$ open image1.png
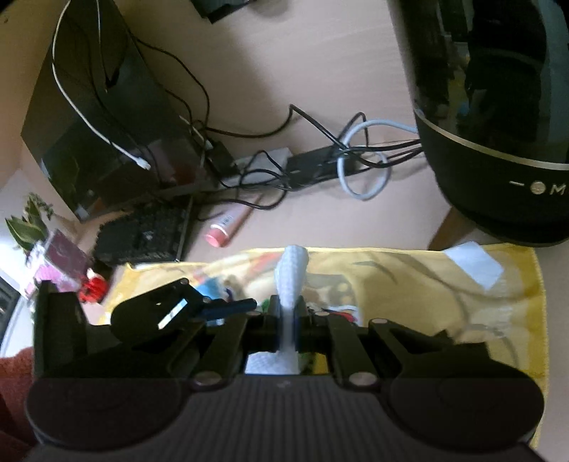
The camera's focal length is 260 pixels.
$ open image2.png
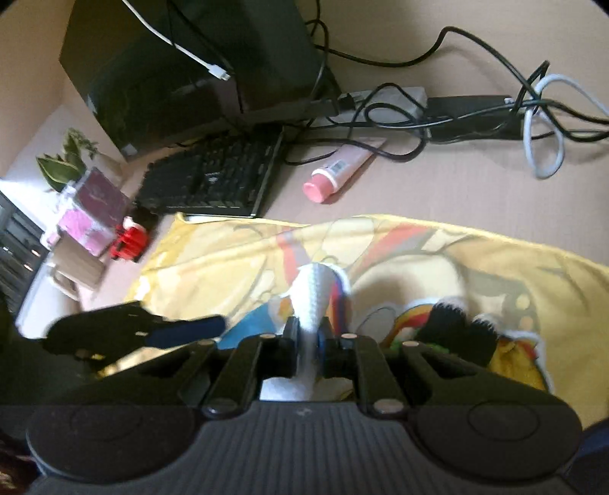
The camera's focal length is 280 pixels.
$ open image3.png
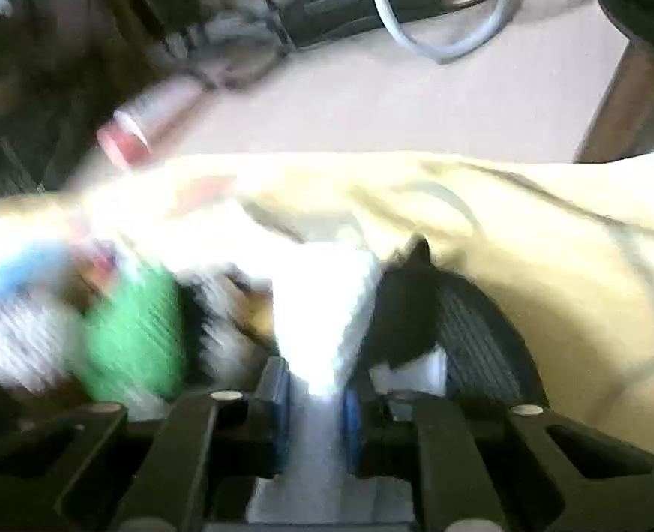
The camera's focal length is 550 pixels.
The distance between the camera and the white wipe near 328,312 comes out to 0.132m.
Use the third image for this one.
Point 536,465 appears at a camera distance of 0.073m.
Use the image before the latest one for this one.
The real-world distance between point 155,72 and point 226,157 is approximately 0.180m.
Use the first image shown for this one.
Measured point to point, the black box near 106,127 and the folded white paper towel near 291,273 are 0.420m apart.
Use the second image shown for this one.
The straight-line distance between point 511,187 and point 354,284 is 0.177m.
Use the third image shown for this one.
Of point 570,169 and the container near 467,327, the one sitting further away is point 570,169.
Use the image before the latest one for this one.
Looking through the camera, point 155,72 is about 0.310m away.
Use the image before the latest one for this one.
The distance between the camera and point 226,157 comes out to 0.388m.
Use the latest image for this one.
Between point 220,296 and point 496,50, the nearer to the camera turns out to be point 220,296.
